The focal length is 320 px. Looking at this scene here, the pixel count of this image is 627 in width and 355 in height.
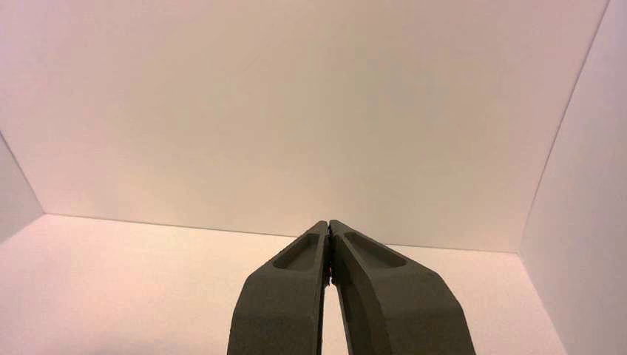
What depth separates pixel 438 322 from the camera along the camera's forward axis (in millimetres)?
69

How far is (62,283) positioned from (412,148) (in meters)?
0.709

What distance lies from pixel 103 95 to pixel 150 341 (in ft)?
1.513

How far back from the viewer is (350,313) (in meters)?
0.108

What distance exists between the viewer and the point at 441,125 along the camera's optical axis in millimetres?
522

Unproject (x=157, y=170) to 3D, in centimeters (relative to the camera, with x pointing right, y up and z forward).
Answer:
(-33.6, 1.1, 67.9)

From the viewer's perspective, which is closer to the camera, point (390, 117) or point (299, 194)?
point (390, 117)

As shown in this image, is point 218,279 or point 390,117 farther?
point 218,279

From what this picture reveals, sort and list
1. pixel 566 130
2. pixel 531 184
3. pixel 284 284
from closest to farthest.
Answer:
pixel 284 284, pixel 566 130, pixel 531 184

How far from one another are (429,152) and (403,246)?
0.711 ft

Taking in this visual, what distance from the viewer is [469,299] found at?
1.742ft

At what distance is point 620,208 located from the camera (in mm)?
383

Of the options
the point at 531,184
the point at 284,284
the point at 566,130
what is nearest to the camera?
the point at 284,284

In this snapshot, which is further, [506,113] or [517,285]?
[517,285]

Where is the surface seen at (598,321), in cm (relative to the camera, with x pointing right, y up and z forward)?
(37.5, -19.1, 41.0)

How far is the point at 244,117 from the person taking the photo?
0.578 metres

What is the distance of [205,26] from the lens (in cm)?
50.5

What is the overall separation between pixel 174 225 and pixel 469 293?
25.19 inches

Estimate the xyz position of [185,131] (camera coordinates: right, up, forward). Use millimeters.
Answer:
(-248, 87, 616)

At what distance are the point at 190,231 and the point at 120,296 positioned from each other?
192mm

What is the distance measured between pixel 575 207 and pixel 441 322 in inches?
20.70

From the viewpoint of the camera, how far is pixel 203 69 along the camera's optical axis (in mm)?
545

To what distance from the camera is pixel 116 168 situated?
0.700 meters
